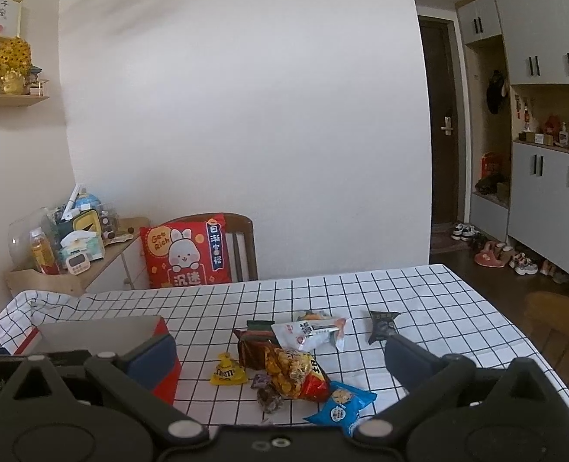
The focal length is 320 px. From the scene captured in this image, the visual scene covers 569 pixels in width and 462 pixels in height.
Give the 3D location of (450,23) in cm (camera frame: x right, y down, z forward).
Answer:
(155.4, -201.3, 228.4)

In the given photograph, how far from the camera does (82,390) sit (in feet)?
0.230

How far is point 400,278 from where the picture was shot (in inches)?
27.84

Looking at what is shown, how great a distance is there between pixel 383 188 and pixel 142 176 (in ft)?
3.407

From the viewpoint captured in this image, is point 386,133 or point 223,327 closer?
point 223,327

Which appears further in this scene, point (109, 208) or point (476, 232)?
point (476, 232)

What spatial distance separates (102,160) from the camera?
49.42 inches

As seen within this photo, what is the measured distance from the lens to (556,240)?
1.668m

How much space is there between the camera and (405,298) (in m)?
0.624

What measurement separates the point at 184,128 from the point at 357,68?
2.448 feet

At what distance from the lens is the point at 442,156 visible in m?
2.801

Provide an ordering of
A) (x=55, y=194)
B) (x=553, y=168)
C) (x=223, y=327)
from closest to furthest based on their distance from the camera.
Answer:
(x=223, y=327), (x=55, y=194), (x=553, y=168)

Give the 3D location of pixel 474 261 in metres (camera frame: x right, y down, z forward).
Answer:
(1.531, 0.216, 2.266)

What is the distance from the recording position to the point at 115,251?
1.048 m

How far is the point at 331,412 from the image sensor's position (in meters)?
0.344

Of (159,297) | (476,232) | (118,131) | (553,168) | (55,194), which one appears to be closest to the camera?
(159,297)

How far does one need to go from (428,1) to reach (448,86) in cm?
86.8

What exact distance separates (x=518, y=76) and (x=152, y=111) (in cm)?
243.5

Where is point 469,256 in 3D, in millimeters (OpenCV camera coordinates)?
(1543, 179, 2377)

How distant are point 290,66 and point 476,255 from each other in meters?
2.048

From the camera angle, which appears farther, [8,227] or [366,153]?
[366,153]

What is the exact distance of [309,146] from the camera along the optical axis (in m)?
1.280

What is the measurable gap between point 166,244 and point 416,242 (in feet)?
3.612
